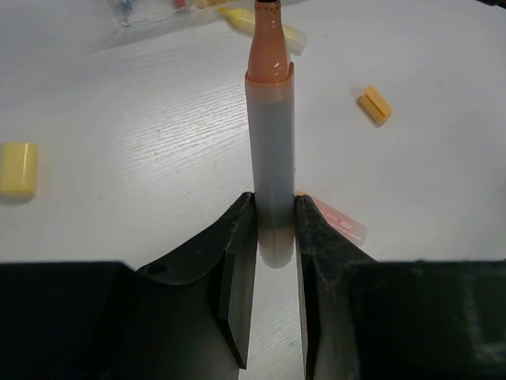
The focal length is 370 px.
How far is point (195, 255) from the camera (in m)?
0.084
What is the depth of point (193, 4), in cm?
38.1
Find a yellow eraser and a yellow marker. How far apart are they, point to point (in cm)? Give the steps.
Yellow eraser: pixel (17, 182), depth ≈ 27.4 cm
Yellow marker: pixel (241, 17), depth ≈ 39.6 cm
Difference in the image plane ≈ 23.1 cm
Depth difference = 39.6 − 27.4 = 12.2 cm
Distance = √(difference in the image plane² + depth difference²) = √(23.1² + 12.2²) = 26.1 cm
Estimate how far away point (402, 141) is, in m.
0.445
